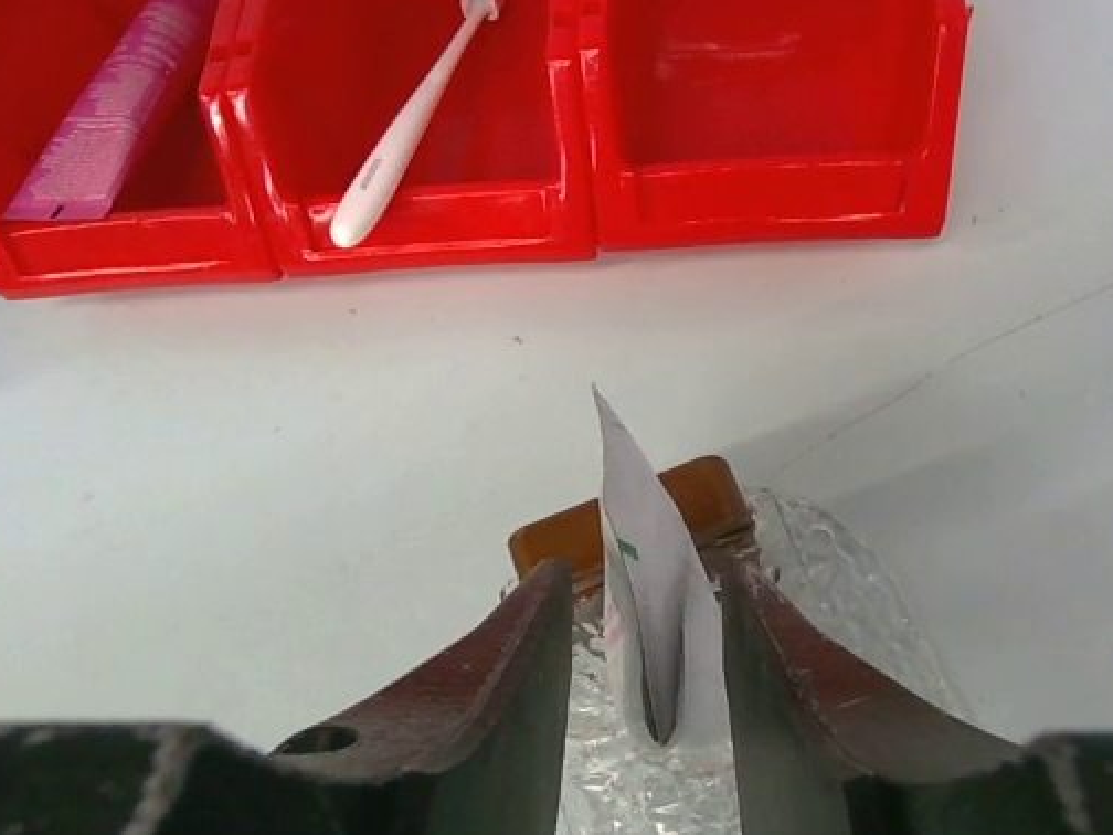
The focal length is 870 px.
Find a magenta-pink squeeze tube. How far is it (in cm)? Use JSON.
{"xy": [76, 180], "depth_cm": 33.2}
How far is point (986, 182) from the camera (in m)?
0.33
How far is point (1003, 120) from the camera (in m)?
0.34
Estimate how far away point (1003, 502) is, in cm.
28.7
